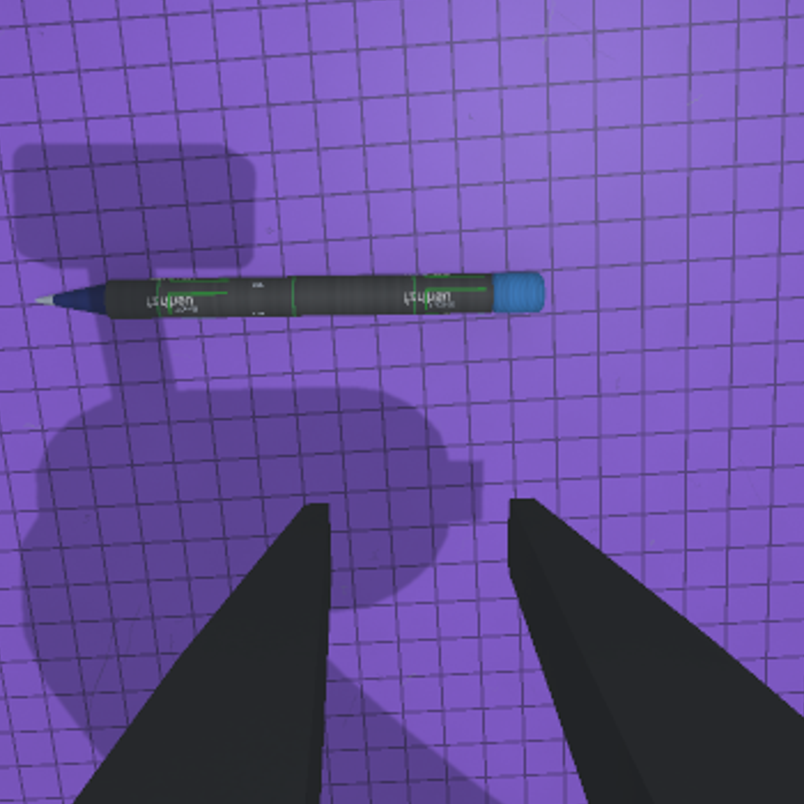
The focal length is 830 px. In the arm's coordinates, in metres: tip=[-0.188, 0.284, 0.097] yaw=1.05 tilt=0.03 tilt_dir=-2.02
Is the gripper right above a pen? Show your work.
Pen: at (308, 295)
Spot straight below the gripper: (406, 414)
Offset right in the picture ≈ -0.024 m
Offset up in the picture ≈ 0.035 m
Picture right, in the arm's axes = (cos(yaw), sin(yaw)) = (cos(1.05), sin(1.05)) = (0.498, 0.867)
Picture up, in the arm's axes = (-sin(yaw), cos(yaw)) = (-0.867, 0.498)
Move = offset right * picture right + offset up * picture up = -0.024 * (0.498, 0.867) + 0.035 * (-0.867, 0.498) = (-0.042, -0.003) m
New position = tip + move = (-0.188, 0.284) + (-0.042, -0.003) = (-0.230, 0.281) m
Distance to move = sqrt((-0.042)^2 + (-0.003)^2) = 0.042 m
Lined up (within 0.02 m)? 0.042 >= 0.02, so no
